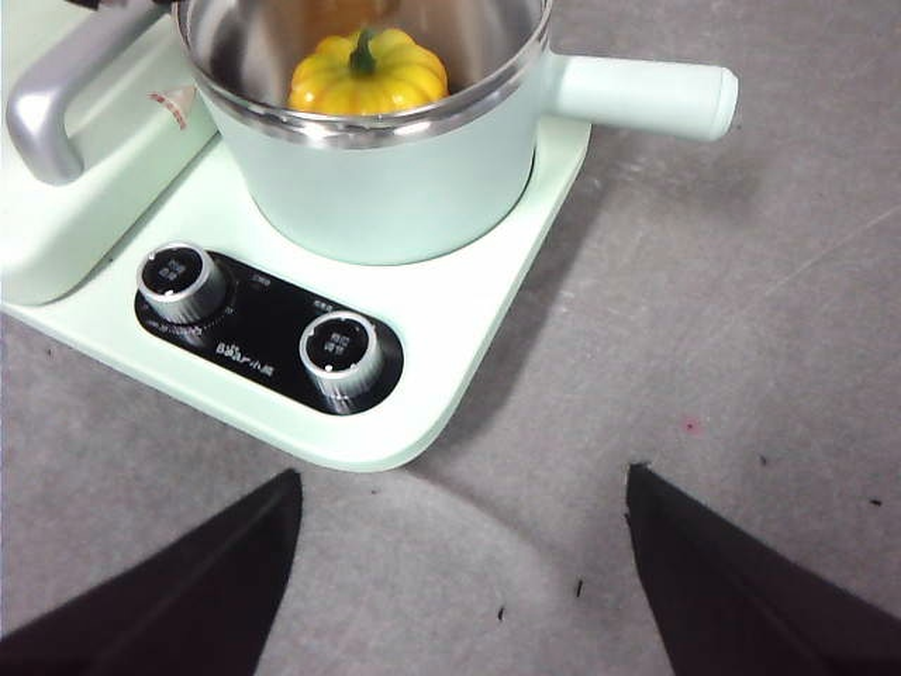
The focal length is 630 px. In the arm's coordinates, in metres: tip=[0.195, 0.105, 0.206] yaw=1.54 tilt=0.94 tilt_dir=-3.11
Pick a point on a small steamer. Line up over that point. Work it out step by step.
Small steamer: pixel (410, 168)
Where the gripper would land: (495, 631)
Offset right in the image ≈ -0.027 m
Offset up in the image ≈ 0.150 m
Image right, in the arm's axes = (cos(yaw), sin(yaw)) = (cos(1.54), sin(1.54)) = (0.031, 1.000)
Image up, in the arm's axes = (-sin(yaw), cos(yaw)) = (-1.000, 0.031)
Move = offset right × image right + offset up × image up = -0.027 × (0.031, 1.000) + 0.150 × (-1.000, 0.031) = (-0.151, -0.022) m
Target = tip + move = (0.195, 0.105) + (-0.151, -0.022) = (0.044, 0.083) m
Length of the move = √((-0.151)² + (-0.022)²) = 0.153 m
Already lined up (within 0.02 m)? 0.153 ≥ 0.02, so no
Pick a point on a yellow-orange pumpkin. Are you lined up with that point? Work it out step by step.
Yellow-orange pumpkin: pixel (369, 73)
Where the gripper would land: (495, 631)
Offset right in the image ≈ -0.051 m
Offset up in the image ≈ 0.224 m
Image right, in the arm's axes = (cos(yaw), sin(yaw)) = (cos(1.54), sin(1.54)) = (0.031, 1.000)
Image up, in the arm's axes = (-sin(yaw), cos(yaw)) = (-1.000, 0.031)
Move = offset right × image right + offset up × image up = -0.051 × (0.031, 1.000) + 0.224 × (-1.000, 0.031) = (-0.226, -0.044) m
Target = tip + move = (0.195, 0.105) + (-0.226, -0.044) = (-0.031, 0.061) m
Length of the move = √((-0.226)² + (-0.044)²) = 0.230 m
Lined up (within 0.02 m)? 0.230 ≥ 0.02, so no
